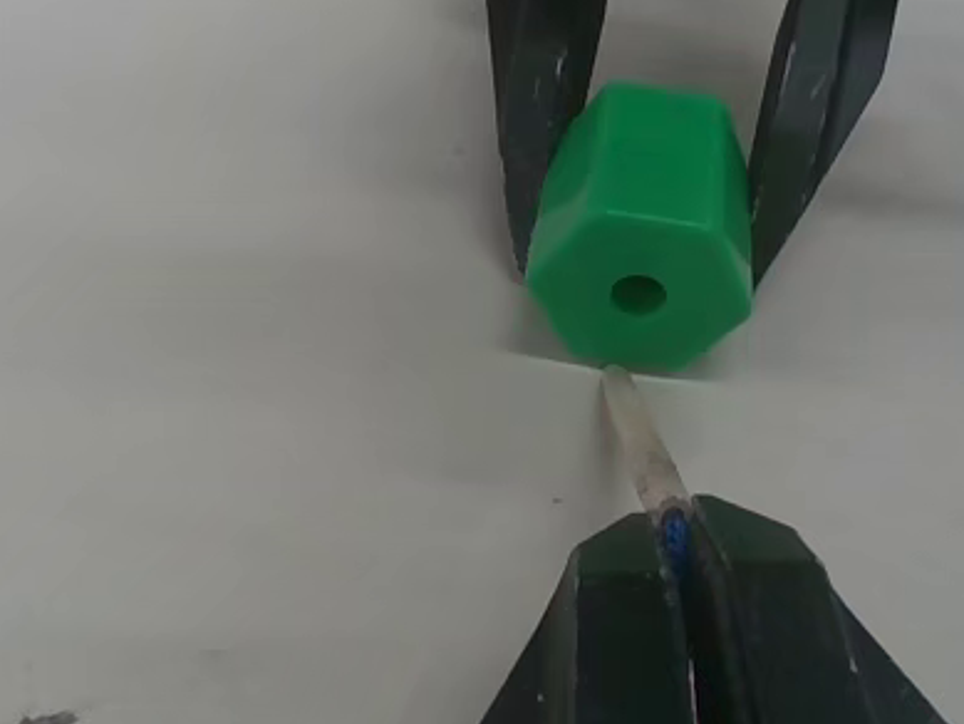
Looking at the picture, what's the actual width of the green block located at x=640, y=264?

3.0 cm

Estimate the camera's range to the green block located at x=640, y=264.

13.0 cm

